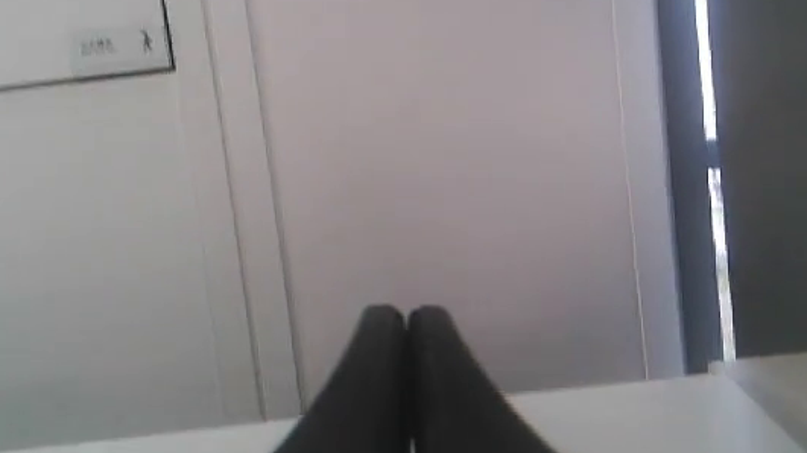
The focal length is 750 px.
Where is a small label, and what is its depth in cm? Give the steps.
Pixel: (102, 52)
Edges: (72, 55), (166, 46)
Size in pixels = √((166 - 72)² + (55 - 46)²) = 94 px
True size ≈ 12.6 cm
Distance = focal length · true size / size in pixels = 750 · 12.6 / 94 = 100.5 cm
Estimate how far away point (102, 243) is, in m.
1.048
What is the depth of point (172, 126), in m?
1.023
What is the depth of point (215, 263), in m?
1.045
